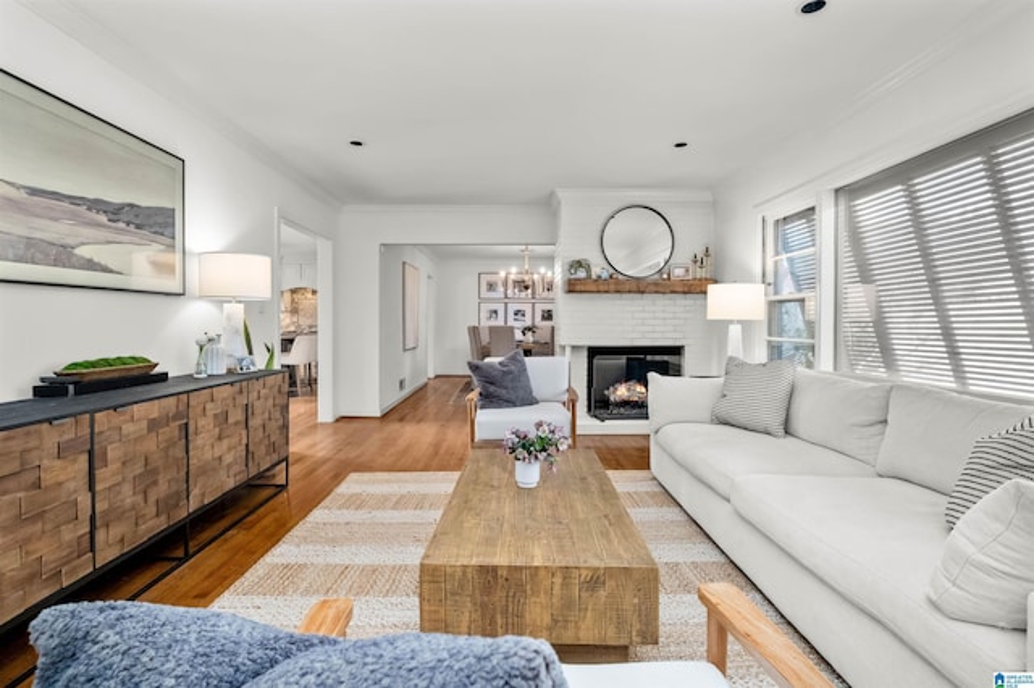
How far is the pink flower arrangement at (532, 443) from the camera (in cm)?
231.1
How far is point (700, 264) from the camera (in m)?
5.402
